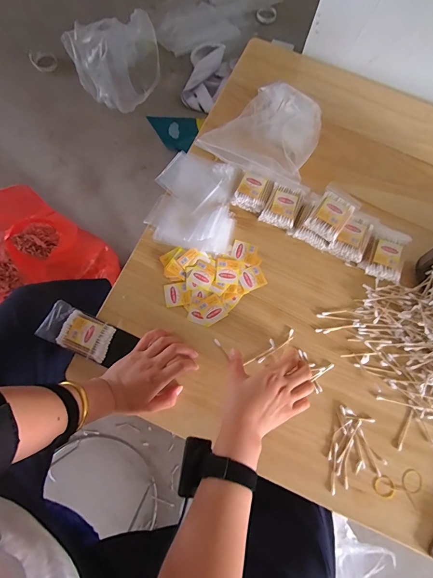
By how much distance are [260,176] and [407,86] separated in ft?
1.311

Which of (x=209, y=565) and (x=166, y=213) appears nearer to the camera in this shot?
(x=209, y=565)

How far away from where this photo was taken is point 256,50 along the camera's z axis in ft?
2.215

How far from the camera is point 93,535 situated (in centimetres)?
52.5

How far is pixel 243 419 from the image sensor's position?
41.6 cm

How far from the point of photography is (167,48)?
1294 millimetres

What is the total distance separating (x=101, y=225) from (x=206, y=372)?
819mm

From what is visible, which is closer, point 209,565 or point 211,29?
point 209,565

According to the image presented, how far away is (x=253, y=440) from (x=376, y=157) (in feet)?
1.876

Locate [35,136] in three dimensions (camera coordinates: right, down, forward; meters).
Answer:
(-0.698, -0.590, 1.262)

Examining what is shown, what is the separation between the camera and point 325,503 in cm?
48.3

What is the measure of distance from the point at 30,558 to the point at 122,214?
0.991m

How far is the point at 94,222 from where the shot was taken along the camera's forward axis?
1149 millimetres

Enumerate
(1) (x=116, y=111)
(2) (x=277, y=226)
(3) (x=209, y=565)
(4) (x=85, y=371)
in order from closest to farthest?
(3) (x=209, y=565)
(4) (x=85, y=371)
(2) (x=277, y=226)
(1) (x=116, y=111)

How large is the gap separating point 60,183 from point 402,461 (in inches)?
50.06

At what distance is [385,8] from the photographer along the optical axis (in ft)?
1.930

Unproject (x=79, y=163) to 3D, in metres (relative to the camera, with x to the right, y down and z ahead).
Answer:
(-0.507, -0.466, 1.212)

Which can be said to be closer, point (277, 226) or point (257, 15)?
point (277, 226)

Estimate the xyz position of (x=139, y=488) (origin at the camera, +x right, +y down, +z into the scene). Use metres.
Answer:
(-0.217, 0.561, 0.920)

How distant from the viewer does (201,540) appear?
330 millimetres

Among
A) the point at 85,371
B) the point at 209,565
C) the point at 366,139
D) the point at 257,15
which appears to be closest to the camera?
the point at 209,565

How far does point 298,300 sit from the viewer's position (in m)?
0.559

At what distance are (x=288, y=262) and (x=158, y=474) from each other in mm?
737
